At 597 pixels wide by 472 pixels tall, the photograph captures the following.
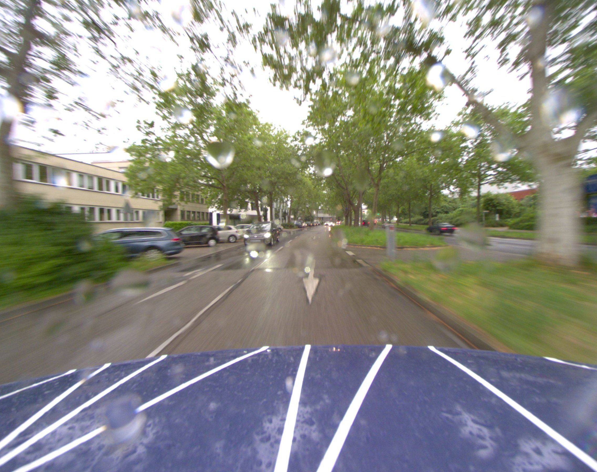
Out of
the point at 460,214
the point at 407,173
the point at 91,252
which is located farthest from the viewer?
the point at 460,214

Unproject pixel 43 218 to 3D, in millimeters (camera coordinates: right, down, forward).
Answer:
(-6810, -470, 6751)

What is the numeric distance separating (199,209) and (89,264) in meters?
35.3

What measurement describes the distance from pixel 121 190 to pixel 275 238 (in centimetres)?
1940

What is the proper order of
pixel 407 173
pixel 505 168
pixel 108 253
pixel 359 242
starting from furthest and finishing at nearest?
pixel 407 173 → pixel 505 168 → pixel 359 242 → pixel 108 253

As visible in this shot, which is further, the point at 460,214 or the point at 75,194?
the point at 460,214

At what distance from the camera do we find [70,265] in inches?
243

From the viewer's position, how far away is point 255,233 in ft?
49.9

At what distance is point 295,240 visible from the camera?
19960mm

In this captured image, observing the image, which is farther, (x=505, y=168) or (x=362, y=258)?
(x=505, y=168)

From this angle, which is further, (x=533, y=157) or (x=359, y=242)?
(x=359, y=242)

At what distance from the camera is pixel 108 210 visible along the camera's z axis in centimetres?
2799

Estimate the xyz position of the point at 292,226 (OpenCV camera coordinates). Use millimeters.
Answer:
(-1040, -2302, 55492)

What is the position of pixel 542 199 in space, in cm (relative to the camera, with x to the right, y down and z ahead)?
(593, -88, 552)

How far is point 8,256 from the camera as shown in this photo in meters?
5.47

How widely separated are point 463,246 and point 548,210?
11.4 metres

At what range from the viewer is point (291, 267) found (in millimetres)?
8699

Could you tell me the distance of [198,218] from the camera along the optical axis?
4032 cm

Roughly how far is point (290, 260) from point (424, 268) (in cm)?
507

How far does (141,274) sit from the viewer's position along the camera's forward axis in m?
8.03

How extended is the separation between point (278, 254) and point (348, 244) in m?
5.23

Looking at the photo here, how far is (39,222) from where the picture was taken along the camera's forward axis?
6512 mm

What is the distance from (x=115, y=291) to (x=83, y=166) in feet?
68.7
